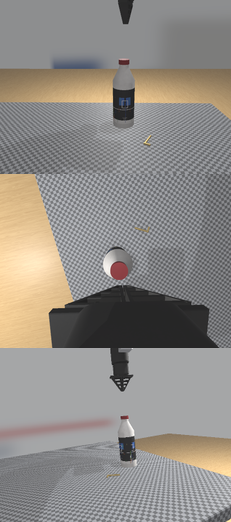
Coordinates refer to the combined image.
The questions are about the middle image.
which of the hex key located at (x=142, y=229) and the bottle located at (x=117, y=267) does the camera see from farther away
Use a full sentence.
Between the bottle located at (x=117, y=267) and the hex key located at (x=142, y=229), the one that lies farther from the camera is the hex key.

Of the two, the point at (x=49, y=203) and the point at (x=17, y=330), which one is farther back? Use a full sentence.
Measured from the camera, the farther of the point at (x=49, y=203) and the point at (x=17, y=330) is the point at (x=17, y=330).

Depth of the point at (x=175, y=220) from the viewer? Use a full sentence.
The point at (x=175, y=220) appears at a camera distance of 397 mm.

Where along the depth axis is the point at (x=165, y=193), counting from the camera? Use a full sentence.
The depth of the point at (x=165, y=193) is 385 mm.

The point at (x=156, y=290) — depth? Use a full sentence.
The image puts the point at (x=156, y=290) at a depth of 433 mm.

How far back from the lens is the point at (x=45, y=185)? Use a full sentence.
The distance between the camera and the point at (x=45, y=185) comes out to 375 mm.

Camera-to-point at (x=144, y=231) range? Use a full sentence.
Measured from the camera, the point at (x=144, y=231) is 398 mm away.

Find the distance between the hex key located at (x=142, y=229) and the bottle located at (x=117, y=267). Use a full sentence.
Between the hex key located at (x=142, y=229) and the bottle located at (x=117, y=267), the distance is 222 mm.

